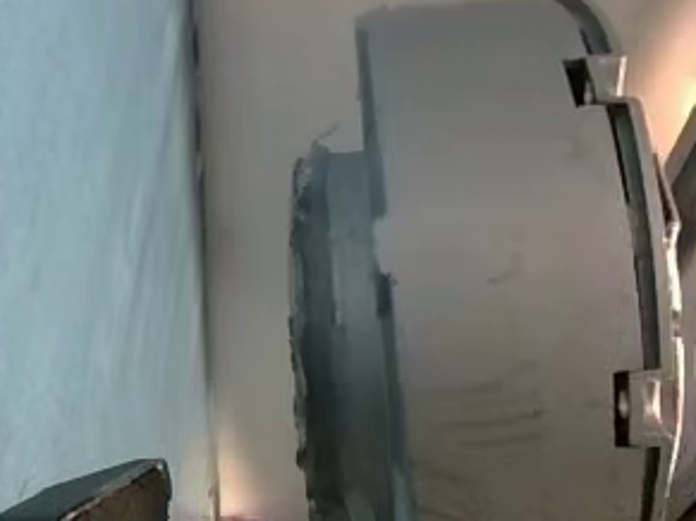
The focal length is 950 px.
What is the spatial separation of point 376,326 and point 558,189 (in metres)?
0.021

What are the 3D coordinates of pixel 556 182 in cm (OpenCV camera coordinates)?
(2.0, -0.7, 8.9)

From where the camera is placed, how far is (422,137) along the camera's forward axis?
0.093 m

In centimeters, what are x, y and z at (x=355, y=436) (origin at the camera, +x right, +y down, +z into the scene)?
(0.1, 1.8, 9.4)

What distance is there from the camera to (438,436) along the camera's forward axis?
8.8cm

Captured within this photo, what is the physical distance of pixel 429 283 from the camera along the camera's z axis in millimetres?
87

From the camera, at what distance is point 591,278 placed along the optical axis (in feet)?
0.284

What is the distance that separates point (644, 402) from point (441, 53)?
4.1 centimetres

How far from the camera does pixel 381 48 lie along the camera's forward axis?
10.2 centimetres

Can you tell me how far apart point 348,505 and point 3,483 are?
0.520ft

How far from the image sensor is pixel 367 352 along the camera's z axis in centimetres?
9.1

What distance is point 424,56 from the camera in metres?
0.100

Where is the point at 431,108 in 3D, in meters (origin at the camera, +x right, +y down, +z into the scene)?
(0.008, -0.015, 0.095)

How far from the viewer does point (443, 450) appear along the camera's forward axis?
88mm

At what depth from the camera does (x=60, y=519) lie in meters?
0.079

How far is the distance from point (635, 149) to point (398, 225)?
24 mm

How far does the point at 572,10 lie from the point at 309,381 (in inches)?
1.94
